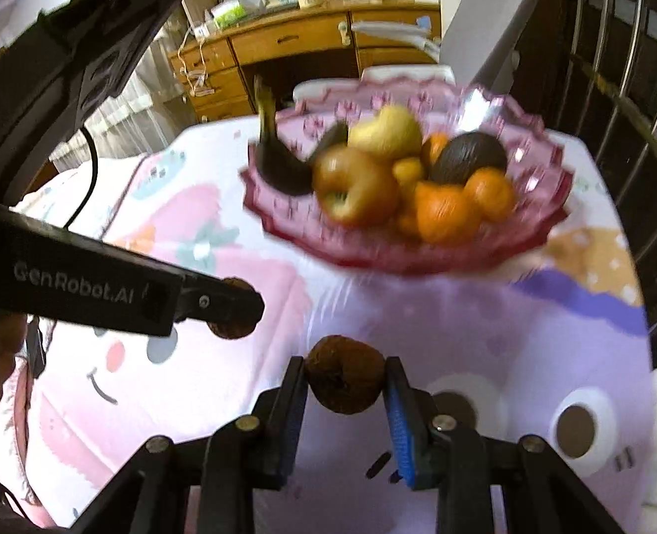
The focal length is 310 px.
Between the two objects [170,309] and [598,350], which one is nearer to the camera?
[170,309]

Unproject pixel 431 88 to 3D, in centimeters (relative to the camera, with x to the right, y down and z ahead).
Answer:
(11.4, -20.6, 29.0)

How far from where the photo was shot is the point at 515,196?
0.634ft

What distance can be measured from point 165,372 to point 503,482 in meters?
0.26

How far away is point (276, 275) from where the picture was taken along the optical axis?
0.854ft

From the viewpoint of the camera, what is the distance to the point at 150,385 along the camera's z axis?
22.6cm

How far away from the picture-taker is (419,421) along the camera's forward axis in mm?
75

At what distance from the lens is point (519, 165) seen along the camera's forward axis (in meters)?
0.23

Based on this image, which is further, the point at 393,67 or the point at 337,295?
the point at 393,67

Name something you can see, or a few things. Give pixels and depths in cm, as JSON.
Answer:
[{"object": "cartoon tablecloth", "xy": [224, 391], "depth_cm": 21.1}, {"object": "pink fruit dish", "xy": [537, 237], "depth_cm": 15.0}]

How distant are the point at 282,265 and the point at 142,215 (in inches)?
10.21

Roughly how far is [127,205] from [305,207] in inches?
13.40

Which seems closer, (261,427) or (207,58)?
(261,427)

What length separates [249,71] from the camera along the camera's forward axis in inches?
43.83

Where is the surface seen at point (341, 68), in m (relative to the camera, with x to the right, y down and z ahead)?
(0.054, -1.015, 1.317)

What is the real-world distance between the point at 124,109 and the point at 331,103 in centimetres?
152.0

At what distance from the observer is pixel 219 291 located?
0.386 feet

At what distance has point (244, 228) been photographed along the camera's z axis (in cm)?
30.2
